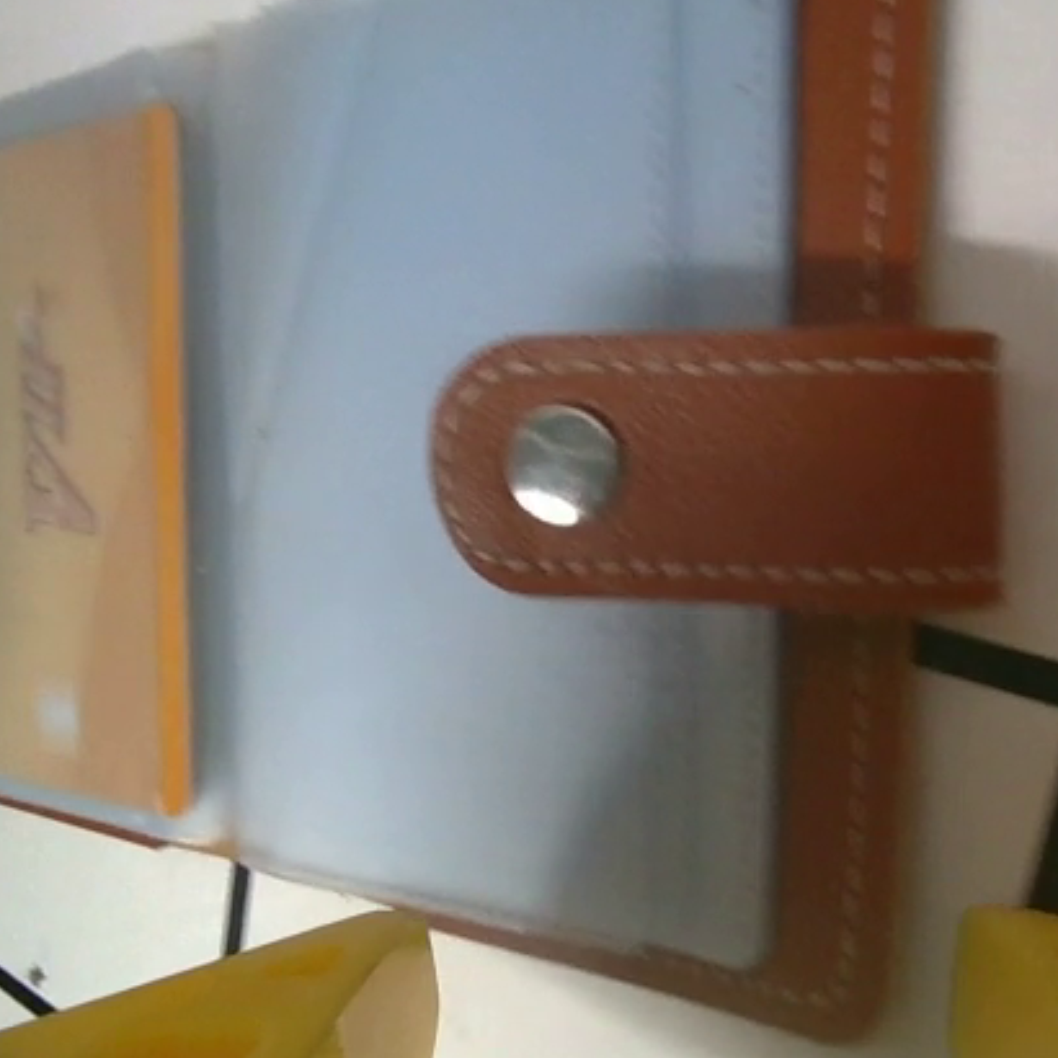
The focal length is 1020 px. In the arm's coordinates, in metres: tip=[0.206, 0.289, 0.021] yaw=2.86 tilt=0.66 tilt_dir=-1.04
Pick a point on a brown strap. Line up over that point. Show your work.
Brown strap: pixel (803, 468)
Spot straight below the gripper: (702, 954)
Gap right in the image ≈ 0.014 m
Gap up in the image ≈ 0.044 m
Image right, in the arm's axes = (cos(yaw), sin(yaw)) = (cos(2.86), sin(2.86)) = (-0.961, 0.278)
Image up, in the arm's axes = (-sin(yaw), cos(yaw)) = (-0.278, -0.961)
Move = gap right × image right + gap up × image up = 0.014 × (-0.961, 0.278) + 0.044 × (-0.278, -0.961) = (-0.026, -0.038) m
Target = tip + move = (0.206, 0.289) + (-0.026, -0.038) = (0.180, 0.251) m
Distance to move = √((-0.026)² + (-0.038)²) = 0.046 m
Lined up to begin with (within 0.02 m)? 0.046 ≥ 0.02, so no
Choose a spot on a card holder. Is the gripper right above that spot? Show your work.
Card holder: pixel (579, 223)
Spot straight below the gripper: (702, 954)
Gap right in the image ≈ -0.009 m
Gap up in the image ≈ 0.068 m
Image right, in the arm's axes = (cos(yaw), sin(yaw)) = (cos(2.86), sin(2.86)) = (-0.961, 0.278)
Image up, in the arm's axes = (-sin(yaw), cos(yaw)) = (-0.278, -0.961)
Move = gap right × image right + gap up × image up = -0.009 × (-0.961, 0.278) + 0.068 × (-0.278, -0.961) = (-0.010, -0.068) m
Target = tip + move = (0.206, 0.289) + (-0.010, -0.068) = (0.196, 0.221) m
Distance to move = √((-0.010)² + (-0.068)²) = 0.069 m
Lined up (within 0.02 m)? 0.069 ≥ 0.02, so no
